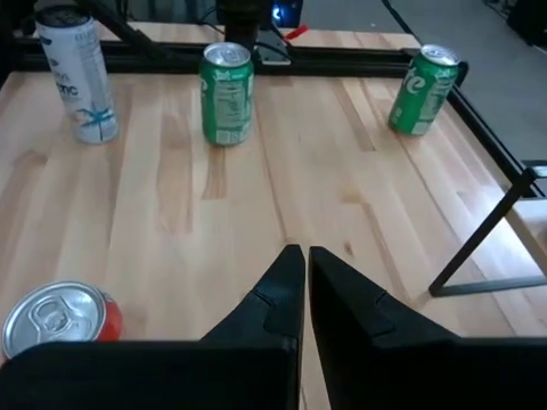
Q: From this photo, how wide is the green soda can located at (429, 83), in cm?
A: about 6.1cm
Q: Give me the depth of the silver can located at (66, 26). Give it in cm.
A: about 37.7cm
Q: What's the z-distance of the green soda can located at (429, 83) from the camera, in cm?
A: about 50.4cm
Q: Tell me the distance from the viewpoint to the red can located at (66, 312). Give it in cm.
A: about 21.8cm
